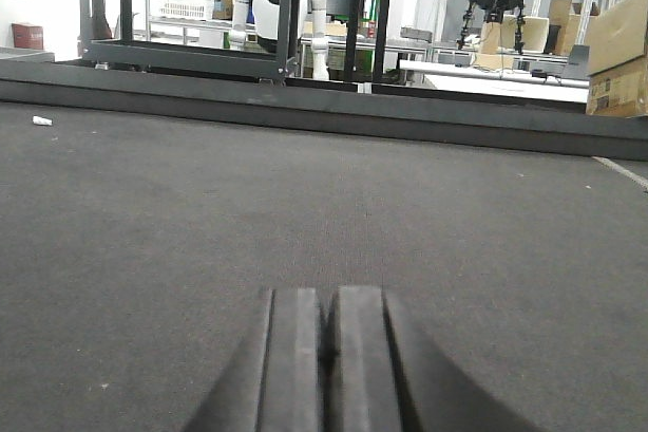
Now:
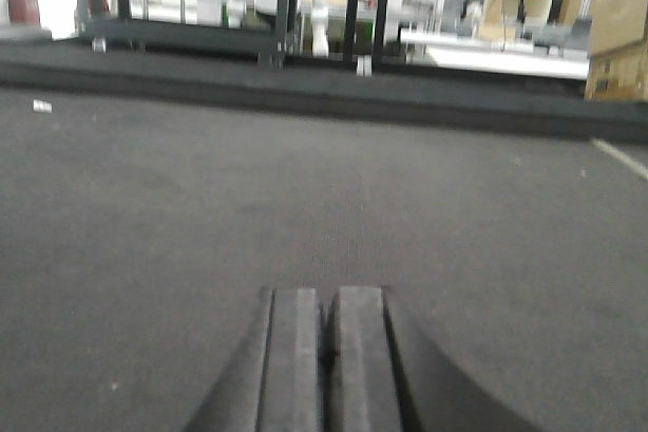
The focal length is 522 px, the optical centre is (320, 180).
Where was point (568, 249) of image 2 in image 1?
[578, 257]
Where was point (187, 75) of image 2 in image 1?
[188, 92]
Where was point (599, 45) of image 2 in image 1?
[599, 63]
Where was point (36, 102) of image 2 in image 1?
[36, 118]
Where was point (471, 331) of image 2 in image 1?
[482, 334]
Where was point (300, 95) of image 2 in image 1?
[301, 111]
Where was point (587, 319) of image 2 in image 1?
[602, 324]
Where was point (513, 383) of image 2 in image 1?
[529, 387]
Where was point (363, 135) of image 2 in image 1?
[365, 150]
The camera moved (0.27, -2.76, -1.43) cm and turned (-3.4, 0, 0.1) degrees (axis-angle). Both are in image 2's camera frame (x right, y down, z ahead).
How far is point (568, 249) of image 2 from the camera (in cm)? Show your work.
Same point in image 1: (578, 257)
Lens distortion: small
Without the rotation = (578, 257) rotated by (3.4, 0, -0.1) degrees = (576, 225)
Shift in y = 225 - 249 = -24 px
Pixels from centre = 225 - 180 = 45 px
Depth = (focal length * move down - pixels from centre * move ahead) / shift = (522 * (-2.76) - 45 * (-1.43)) / (-24) = (-1440.72 - (-64.35)) / (-24) = -1376.37 / (-24) = 57.3 cm
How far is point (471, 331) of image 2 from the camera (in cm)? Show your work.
Same point in image 1: (482, 334)
Lens distortion: small
Without the rotation = (482, 334) rotated by (3.4, 0, -0.1) degrees = (480, 301)
Shift in y = 301 - 331 = -30 px
Pixels from centre = 301 - 180 = 121 px
Depth = (focal length * move down - pixels from centre * move ahead) / shift = (522 * (-2.76) - 121 * (-1.43)) / (-30) = (-1440.72 - (-173.03)) / (-30) = -1267.69 / (-30) = 42.3 cm
